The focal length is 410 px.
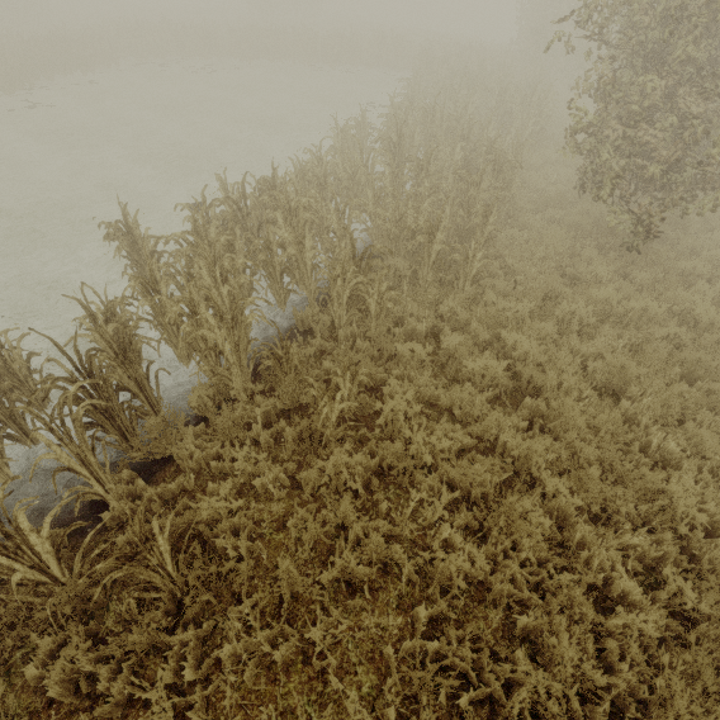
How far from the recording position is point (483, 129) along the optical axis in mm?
11482

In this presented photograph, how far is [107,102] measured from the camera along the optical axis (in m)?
19.4

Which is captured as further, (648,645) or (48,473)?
(48,473)

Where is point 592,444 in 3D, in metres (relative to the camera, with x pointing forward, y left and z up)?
(5.07, -2.90, -1.04)

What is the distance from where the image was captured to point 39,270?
9.08 m

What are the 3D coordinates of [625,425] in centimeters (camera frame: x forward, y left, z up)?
(532, -347, -84)

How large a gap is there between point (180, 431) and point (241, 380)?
0.97 m

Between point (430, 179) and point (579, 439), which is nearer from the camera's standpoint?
point (579, 439)

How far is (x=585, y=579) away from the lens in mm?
4081

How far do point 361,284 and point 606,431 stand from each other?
392 centimetres

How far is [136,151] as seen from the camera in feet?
48.9

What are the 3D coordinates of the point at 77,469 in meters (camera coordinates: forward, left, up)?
(4.28, 2.93, -1.13)

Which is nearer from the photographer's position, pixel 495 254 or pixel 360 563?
pixel 360 563

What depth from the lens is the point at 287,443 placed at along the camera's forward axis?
5298 mm

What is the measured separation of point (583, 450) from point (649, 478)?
0.72m

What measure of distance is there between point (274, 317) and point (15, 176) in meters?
11.9

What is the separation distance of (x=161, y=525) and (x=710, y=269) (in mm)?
10475

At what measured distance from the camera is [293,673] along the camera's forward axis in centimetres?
375

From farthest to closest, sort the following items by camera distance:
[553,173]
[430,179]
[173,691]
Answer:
[553,173] > [430,179] > [173,691]

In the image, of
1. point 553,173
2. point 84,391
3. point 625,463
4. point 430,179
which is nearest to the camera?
point 84,391

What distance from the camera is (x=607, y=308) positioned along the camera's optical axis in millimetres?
7168

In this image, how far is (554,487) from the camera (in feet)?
15.1
